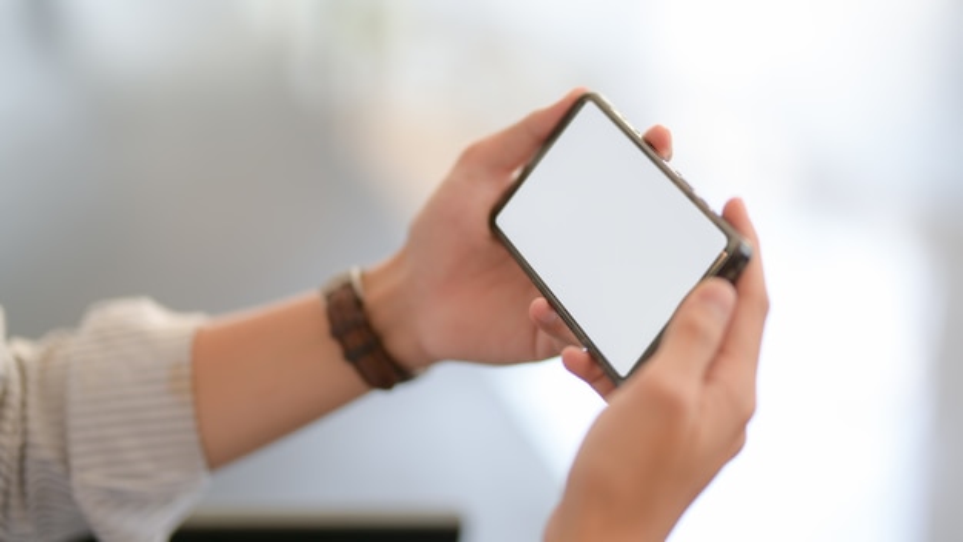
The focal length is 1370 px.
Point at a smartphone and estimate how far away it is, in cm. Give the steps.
Pixel: (611, 234)
Edge pixels: (556, 127), (660, 336)
Apparent size = sqrt((660 - 556)**2 + (336 - 127)**2) = 233 px
Real size ~ 10.4 cm
Depth = focal length * real size / apparent size = 1370 * 10.4 / 233 = 61.2 cm
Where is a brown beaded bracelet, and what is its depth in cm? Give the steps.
Pixel: (360, 333)
Edge pixels: (333, 279), (388, 388)
Apparent size = sqrt((388 - 333)**2 + (388 - 279)**2) = 122 px
Real size ~ 6.3 cm
Depth = focal length * real size / apparent size = 1370 * 6.3 / 122 = 70.7 cm
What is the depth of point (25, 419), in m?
0.676
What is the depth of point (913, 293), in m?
0.817
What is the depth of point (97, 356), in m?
0.696
